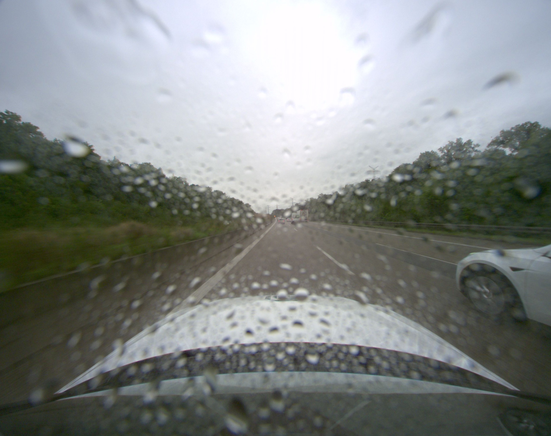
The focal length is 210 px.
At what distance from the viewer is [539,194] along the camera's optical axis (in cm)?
1313

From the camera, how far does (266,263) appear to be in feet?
22.7

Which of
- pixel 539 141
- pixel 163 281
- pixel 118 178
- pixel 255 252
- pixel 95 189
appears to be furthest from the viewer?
pixel 118 178

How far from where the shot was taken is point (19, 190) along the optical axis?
28650mm

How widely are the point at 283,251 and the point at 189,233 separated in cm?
422

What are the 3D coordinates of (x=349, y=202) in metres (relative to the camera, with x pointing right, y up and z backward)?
(21.33, 4.24, -62.41)

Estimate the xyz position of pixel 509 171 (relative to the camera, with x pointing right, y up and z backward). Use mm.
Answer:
(16916, 3312, -15123)

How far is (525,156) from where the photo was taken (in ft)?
46.8

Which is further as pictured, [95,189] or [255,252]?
[95,189]

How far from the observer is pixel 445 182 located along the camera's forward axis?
22271 mm

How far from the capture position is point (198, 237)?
24.9 ft

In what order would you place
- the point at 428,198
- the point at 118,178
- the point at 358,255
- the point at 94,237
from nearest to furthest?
the point at 94,237 < the point at 358,255 < the point at 428,198 < the point at 118,178

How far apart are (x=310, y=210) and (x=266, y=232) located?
151 feet

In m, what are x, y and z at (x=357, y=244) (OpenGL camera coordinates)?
(4.18, -1.48, -10.98)

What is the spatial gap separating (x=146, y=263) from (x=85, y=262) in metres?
1.27

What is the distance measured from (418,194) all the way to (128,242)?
3217 cm

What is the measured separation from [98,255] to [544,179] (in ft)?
74.4

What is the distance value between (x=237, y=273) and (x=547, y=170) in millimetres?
18962

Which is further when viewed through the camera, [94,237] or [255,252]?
[255,252]

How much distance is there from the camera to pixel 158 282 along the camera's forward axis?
4.66m

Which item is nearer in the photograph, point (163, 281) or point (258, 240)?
point (163, 281)

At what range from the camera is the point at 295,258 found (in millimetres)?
7853

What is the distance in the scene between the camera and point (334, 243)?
11.9m
